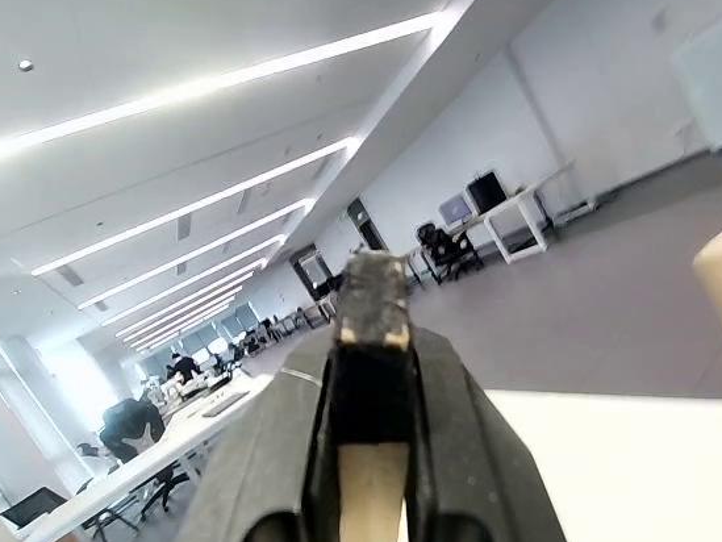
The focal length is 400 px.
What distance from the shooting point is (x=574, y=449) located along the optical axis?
1.389ft

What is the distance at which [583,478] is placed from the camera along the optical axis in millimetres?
379

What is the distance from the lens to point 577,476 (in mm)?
384

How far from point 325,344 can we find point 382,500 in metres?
0.033

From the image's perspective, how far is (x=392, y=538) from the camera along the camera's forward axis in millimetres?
79

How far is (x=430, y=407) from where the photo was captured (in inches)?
2.59

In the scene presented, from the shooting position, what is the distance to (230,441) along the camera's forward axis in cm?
6.3

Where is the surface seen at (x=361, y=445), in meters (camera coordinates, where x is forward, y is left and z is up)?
(0.070, 0.000, -0.032)

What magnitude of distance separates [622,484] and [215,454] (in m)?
0.426

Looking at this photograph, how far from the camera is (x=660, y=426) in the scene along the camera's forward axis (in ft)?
1.261

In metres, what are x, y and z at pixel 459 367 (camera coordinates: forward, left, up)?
(0.076, -0.019, -0.019)

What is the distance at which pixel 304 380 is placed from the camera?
73 millimetres

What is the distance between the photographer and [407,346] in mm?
67

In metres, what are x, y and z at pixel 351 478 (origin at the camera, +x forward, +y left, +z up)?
(0.072, 0.002, -0.039)
